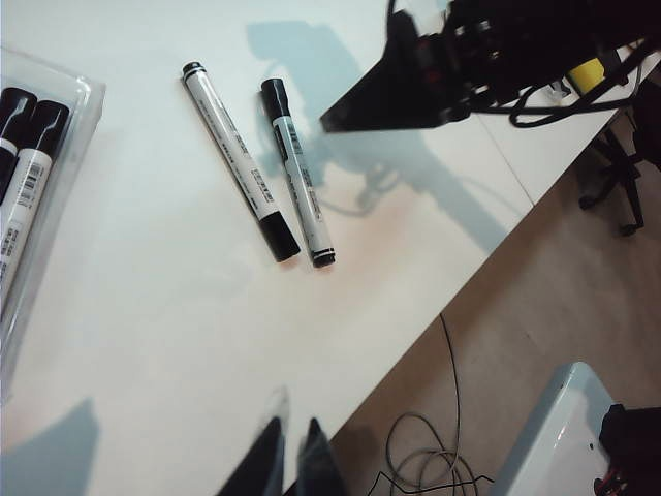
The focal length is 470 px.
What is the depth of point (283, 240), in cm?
30.8
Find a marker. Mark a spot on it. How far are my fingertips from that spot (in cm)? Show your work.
Where the fingertips would meet: pixel (293, 437), depth ≈ 9.5 cm
Marker: pixel (276, 231), depth ≈ 30.8 cm
Forward = object depth - fingertip depth = 30.8 - 9.5 = 21.3 cm
Right of the fingertips ≈ -3.2 cm
Down from the fingertips ≈ -4.9 cm
Total distance = sqrt(forward^2 + right^2 + down^2) = sqrt(21.3^2 + (-3.2)^2 + (-4.9)^2) = 22.1 cm
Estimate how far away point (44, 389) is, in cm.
21.5
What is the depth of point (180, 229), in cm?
28.0
